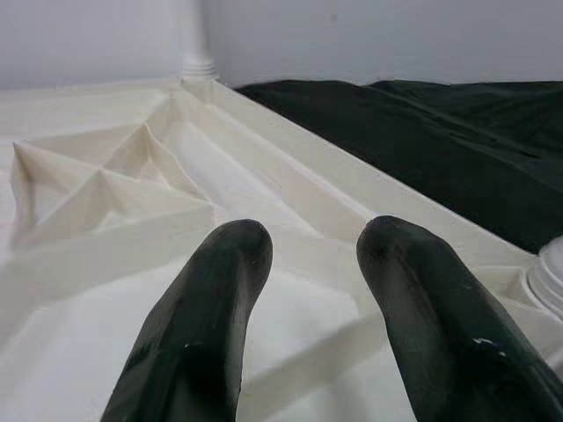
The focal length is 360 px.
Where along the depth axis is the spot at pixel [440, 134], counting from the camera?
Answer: It's roughly 37 cm from the lens.
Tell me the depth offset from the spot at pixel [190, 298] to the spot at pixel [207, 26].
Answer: I'd say 36 cm.
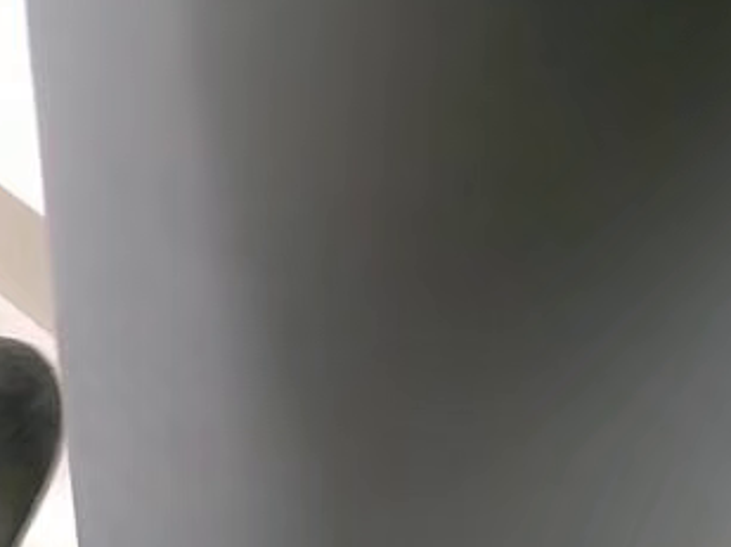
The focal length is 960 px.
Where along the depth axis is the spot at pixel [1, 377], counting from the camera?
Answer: It's roughly 8 cm from the lens.
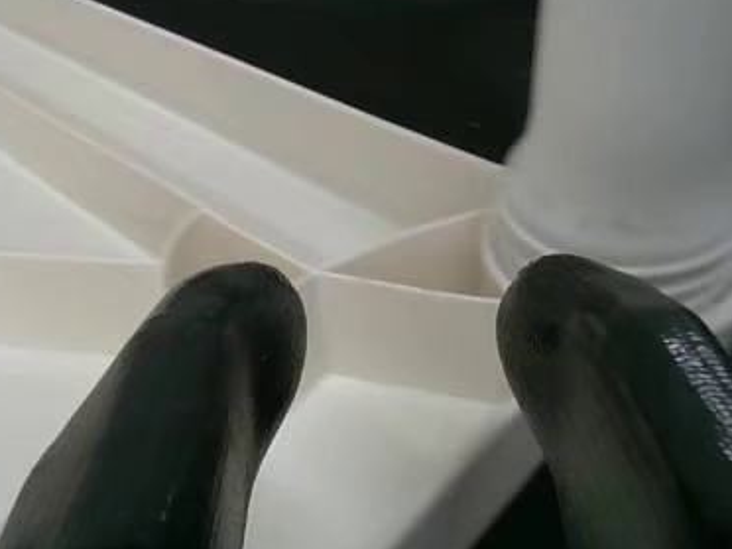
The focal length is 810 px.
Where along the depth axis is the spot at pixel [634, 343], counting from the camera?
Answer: It's roughly 7 cm from the lens.
